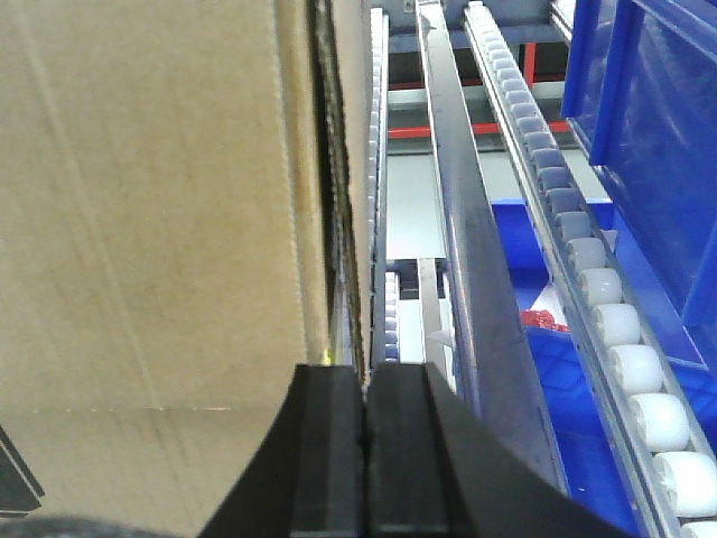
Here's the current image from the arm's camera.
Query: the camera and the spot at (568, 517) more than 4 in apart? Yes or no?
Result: no
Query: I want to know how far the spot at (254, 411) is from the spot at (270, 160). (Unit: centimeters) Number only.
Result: 8.9
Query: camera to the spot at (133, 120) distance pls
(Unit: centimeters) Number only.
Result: 12.0
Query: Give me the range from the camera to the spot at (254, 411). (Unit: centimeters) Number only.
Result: 17.7
